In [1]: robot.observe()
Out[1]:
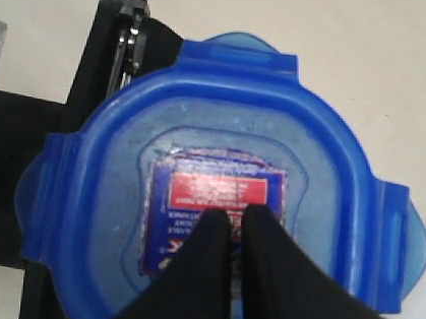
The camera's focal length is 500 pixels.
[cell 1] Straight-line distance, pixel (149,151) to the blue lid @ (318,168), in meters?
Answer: 0.045 m
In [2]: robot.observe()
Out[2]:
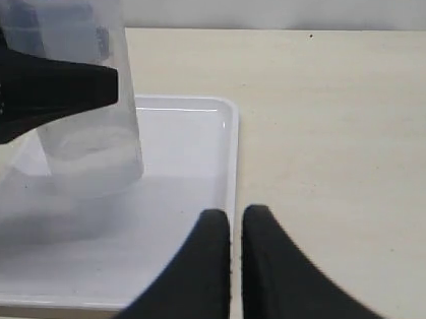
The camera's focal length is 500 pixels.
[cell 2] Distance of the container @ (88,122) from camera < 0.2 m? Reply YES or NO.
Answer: NO
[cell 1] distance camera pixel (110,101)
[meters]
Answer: 0.135 m
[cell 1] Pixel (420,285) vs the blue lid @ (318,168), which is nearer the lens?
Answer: The blue lid @ (318,168)
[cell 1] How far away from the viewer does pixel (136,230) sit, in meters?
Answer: 0.130 m
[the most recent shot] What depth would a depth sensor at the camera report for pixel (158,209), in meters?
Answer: 0.403 m
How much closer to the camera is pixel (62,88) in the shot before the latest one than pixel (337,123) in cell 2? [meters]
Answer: 0.187 m
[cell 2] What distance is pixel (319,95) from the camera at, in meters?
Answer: 0.549 m
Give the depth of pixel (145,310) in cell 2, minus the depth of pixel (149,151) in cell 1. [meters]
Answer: -0.059 m
